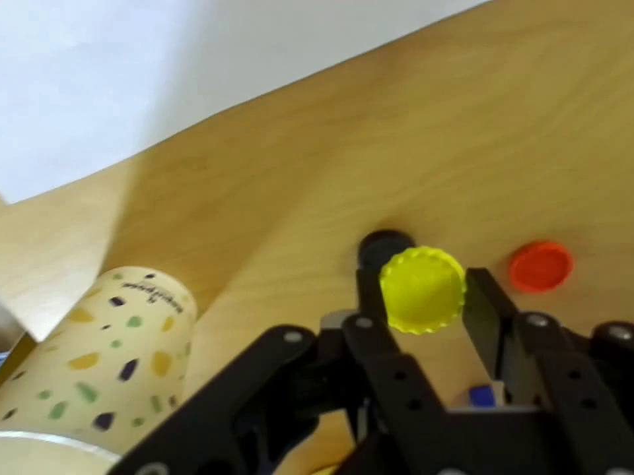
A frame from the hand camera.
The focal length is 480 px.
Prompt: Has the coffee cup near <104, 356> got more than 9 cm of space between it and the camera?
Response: Yes

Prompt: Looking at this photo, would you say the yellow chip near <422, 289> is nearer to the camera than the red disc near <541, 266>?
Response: Yes

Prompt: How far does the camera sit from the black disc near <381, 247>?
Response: About 23.8 cm

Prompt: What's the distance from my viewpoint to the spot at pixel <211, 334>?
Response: About 29.6 cm

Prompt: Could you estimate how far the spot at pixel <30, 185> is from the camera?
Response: About 24.0 cm

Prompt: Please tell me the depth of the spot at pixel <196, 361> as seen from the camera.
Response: About 31.1 cm

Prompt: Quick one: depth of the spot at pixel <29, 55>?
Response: About 20.2 cm

